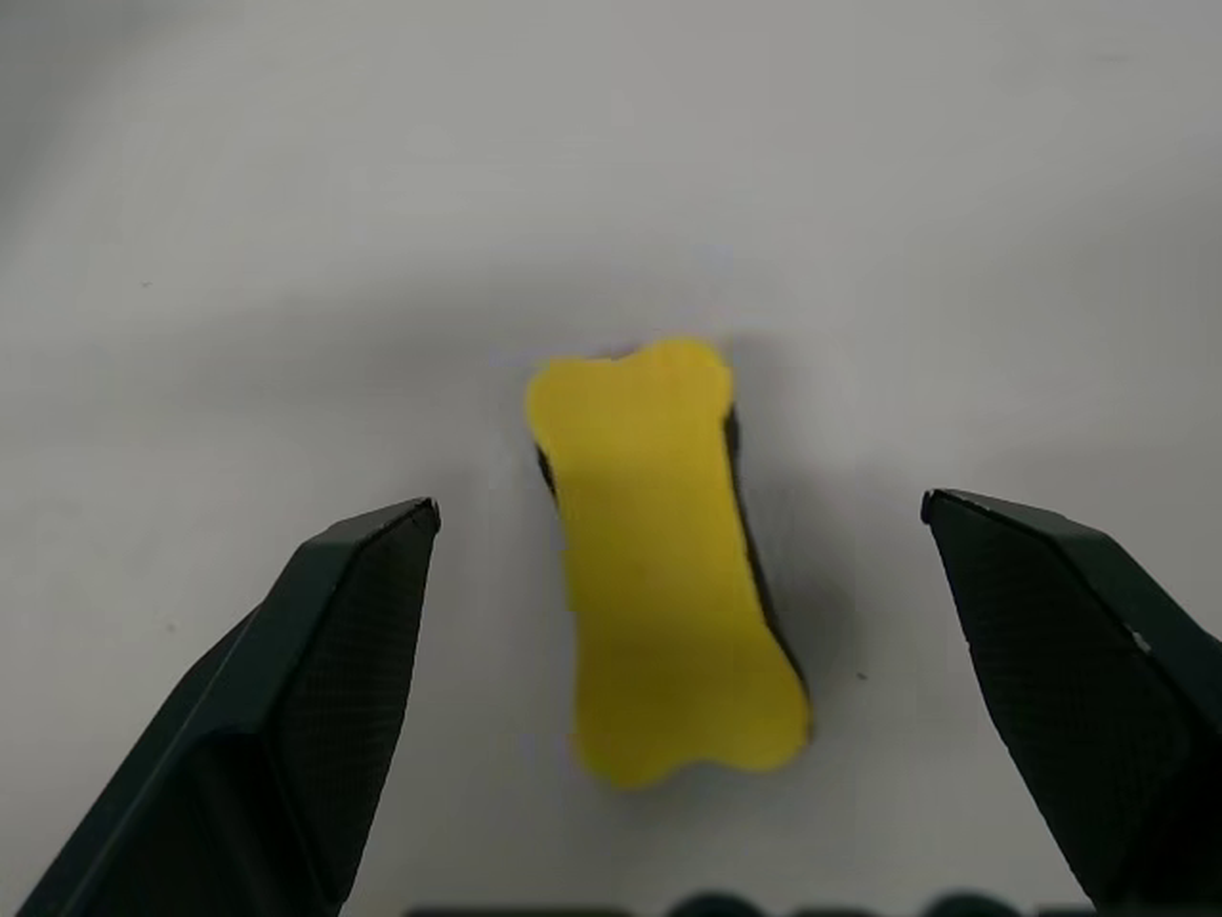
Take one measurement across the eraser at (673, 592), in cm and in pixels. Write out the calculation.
Physical size ≈ 6.1 cm
Edge pixels: (639, 351), (698, 763)
Size in pixels = √((698 − 639)² + (763 − 351)²) = 416 px
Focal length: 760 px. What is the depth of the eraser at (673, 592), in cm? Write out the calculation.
Distance from the camera = focal length × physical size / size in pixels = 760 × 6.1 / 416 = 11.1 cm
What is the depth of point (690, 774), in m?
0.111
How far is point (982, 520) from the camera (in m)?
0.088
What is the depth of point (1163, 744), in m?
0.061
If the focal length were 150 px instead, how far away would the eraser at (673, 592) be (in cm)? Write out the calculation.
Distance from the camera = focal length × physical size / size in pixels = 150 × 6.1 / 416 = 2.2 cm
